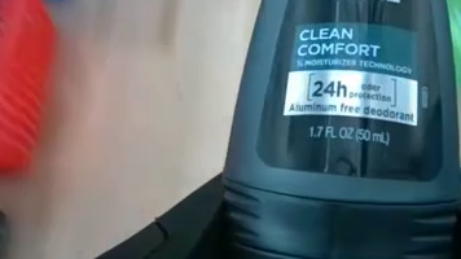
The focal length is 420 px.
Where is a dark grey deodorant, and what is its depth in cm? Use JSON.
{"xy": [346, 71], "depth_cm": 7.6}
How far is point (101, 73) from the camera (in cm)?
24.7
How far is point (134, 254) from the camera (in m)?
0.063
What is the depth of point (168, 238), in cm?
6.8
